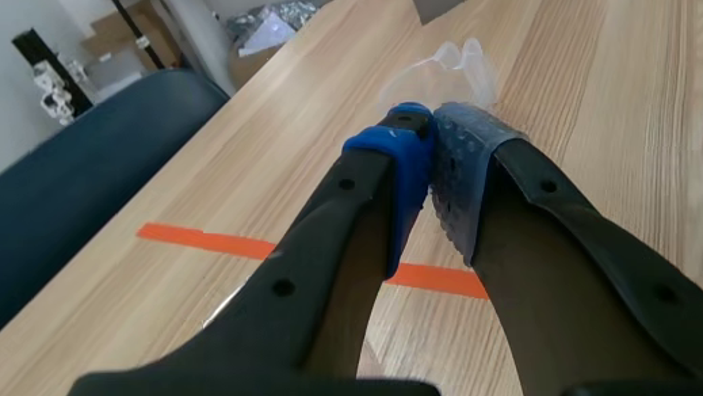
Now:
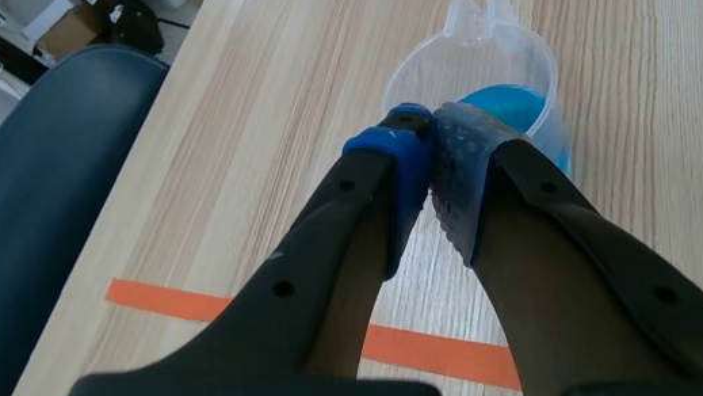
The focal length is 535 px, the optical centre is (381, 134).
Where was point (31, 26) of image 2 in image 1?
[104, 90]
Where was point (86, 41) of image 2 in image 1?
hidden
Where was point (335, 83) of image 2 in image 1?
[355, 114]
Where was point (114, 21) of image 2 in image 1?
hidden
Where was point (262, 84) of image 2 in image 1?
[300, 112]
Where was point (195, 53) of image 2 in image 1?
[253, 90]
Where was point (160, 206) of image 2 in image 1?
[198, 180]
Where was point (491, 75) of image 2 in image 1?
[461, 97]
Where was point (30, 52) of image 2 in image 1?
[97, 107]
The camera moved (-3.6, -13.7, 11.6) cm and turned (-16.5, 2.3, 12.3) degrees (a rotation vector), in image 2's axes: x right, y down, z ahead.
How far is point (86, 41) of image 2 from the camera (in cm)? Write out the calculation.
In image 1: hidden, so can't triangulate
Depth ≈ 202.8 cm
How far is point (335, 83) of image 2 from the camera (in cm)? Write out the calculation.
In image 1: (355, 114)
Lens distortion: small
Corrected for the turn = (355, 114) rotated by (16.5, -2.3, -12.3) degrees = (310, -37)
Disparity in y = -37 - 83 = -120 px
Pixels from centre = -37 - 134 = -171 px
Depth = (focal length * move down - pixels from centre * move ahead) / disparity = (535 * (-13.7) - (-171) * 11.6) / (-120) = (-7329.5 - (-1983.6)) / (-120) = -5345.9 / (-120) = 44.5 cm
